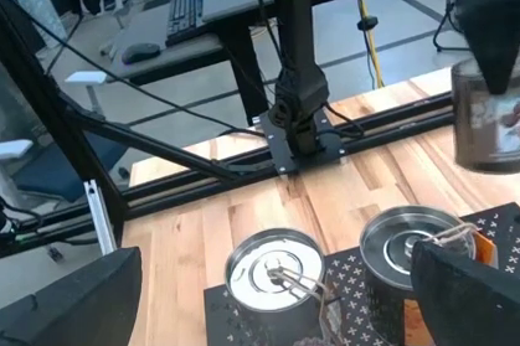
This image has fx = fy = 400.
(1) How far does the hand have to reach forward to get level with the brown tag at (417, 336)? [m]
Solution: 0.146 m
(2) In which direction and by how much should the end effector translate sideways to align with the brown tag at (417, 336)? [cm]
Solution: 12.0 cm to the right
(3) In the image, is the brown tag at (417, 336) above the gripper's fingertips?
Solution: no
